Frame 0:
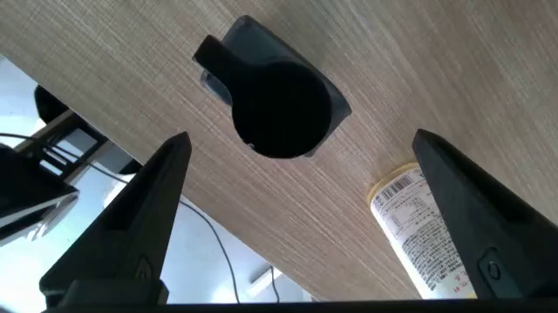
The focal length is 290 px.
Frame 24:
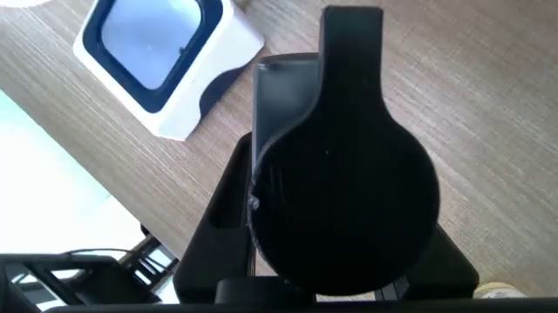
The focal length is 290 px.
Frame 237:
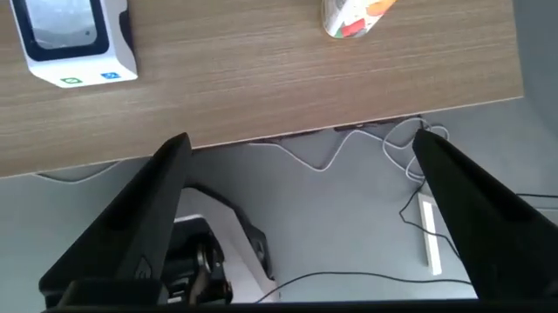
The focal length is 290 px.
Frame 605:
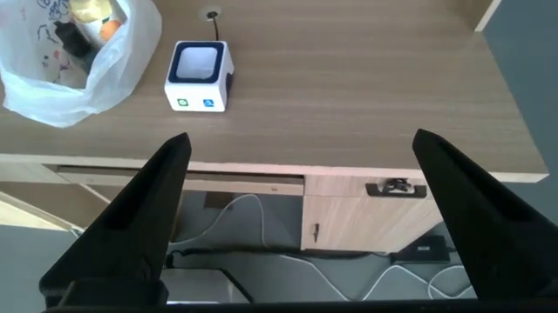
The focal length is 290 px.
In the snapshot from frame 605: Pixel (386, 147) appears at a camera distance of 46.2cm.
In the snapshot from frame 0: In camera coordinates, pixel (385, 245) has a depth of 28.0cm.
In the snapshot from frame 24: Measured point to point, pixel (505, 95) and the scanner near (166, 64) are 23.3cm apart.
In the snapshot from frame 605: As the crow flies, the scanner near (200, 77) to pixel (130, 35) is 12.4cm.
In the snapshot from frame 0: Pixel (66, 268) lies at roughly 6.6cm from the camera.
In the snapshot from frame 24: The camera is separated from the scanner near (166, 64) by 18.4cm.
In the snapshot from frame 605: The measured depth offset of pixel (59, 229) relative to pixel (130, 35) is 66.0cm.
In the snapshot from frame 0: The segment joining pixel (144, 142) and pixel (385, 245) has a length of 24.1cm.
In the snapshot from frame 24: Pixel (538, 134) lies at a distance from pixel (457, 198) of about 6.8cm.
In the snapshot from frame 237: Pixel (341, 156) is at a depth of 114.0cm.
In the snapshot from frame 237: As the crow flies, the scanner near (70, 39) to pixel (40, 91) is 10.2cm.
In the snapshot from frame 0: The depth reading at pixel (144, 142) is 22.9cm.
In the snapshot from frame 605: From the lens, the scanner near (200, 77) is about 47.5cm away.
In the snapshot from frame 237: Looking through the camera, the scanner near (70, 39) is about 30.1cm away.
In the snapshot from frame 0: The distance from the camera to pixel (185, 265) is 121.9cm.
